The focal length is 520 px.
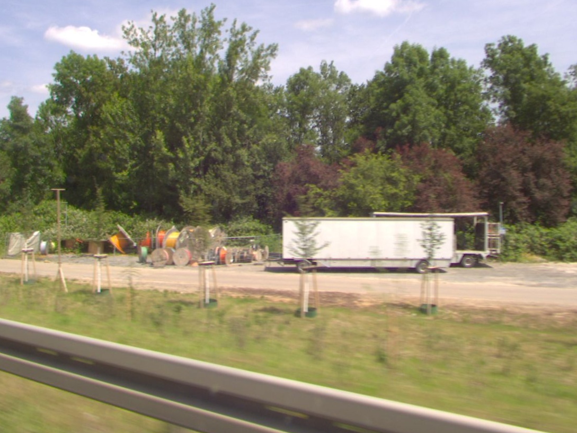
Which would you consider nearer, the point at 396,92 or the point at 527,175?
the point at 527,175

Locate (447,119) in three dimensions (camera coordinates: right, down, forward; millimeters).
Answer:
(14286, -8413, 46489)

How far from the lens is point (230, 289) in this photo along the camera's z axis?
2729 cm

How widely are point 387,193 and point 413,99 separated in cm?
1014

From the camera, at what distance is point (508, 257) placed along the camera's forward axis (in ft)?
123

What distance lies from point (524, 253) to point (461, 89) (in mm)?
15779

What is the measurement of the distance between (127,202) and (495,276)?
3261cm

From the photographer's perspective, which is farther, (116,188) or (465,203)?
(116,188)

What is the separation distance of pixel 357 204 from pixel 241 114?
13146 millimetres

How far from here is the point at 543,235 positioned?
38.7 metres

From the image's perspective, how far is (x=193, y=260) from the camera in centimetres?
3548

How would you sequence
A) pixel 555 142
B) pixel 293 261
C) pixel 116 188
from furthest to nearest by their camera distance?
pixel 116 188
pixel 555 142
pixel 293 261

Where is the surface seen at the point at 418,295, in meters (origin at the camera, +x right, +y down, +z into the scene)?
(6.21, 3.64, 24.92)

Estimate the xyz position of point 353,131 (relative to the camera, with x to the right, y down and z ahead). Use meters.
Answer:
(7.29, -9.22, 57.96)

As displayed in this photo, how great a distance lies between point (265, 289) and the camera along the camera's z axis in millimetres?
26947

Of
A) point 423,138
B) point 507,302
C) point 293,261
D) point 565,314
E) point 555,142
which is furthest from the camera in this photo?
point 423,138

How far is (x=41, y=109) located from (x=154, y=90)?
30.0 metres

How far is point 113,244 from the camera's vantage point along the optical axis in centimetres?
4518

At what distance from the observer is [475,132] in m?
55.9

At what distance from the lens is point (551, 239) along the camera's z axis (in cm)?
3841

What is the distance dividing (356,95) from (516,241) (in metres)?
27.7

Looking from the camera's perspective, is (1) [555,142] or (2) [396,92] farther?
(2) [396,92]

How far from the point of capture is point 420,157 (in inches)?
1584
